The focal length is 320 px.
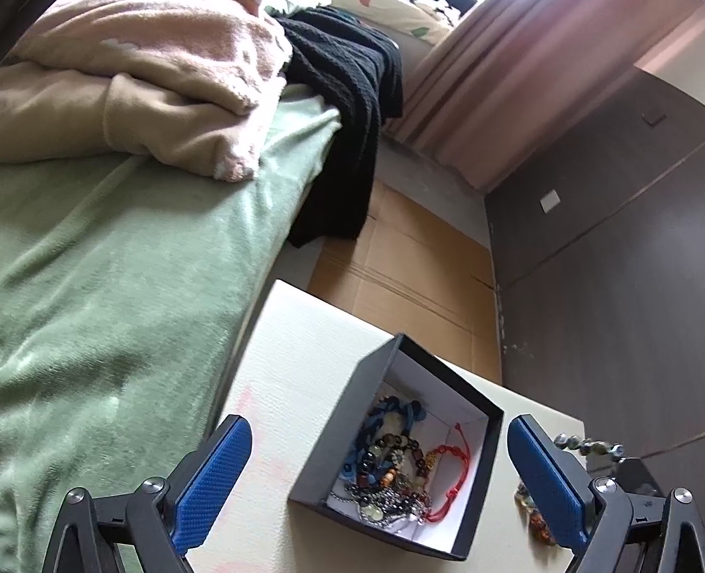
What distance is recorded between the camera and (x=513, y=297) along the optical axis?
42.04 inches

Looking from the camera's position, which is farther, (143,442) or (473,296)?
(473,296)

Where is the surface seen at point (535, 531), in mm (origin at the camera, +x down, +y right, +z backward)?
(243, 183, -212)

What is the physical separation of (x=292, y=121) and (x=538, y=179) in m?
1.250

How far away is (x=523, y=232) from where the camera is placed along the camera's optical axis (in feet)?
3.837

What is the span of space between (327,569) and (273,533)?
0.043m

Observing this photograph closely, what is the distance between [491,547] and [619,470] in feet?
0.554

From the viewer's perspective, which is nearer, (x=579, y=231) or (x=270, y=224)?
(x=270, y=224)

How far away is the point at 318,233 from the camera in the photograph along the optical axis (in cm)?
85.6

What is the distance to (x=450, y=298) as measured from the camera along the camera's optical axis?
102.8 centimetres

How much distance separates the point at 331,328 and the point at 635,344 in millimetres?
775

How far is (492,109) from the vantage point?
3.777 ft

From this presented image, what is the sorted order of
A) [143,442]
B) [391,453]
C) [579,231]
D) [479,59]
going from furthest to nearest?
[479,59]
[579,231]
[391,453]
[143,442]

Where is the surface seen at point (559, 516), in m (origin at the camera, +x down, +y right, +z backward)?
(0.061, 0.056, -0.056)

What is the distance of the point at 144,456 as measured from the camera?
0.137 m

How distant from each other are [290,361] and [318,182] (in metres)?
0.482

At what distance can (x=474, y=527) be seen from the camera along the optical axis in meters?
0.143

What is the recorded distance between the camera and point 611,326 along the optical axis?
0.640 m

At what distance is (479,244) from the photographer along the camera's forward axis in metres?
1.308

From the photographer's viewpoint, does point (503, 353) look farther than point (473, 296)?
No

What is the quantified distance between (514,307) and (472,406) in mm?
967

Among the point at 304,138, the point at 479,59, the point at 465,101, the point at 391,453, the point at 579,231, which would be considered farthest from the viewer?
the point at 465,101

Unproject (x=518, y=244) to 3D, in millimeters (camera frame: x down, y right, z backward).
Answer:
(-187, 667, -1168)
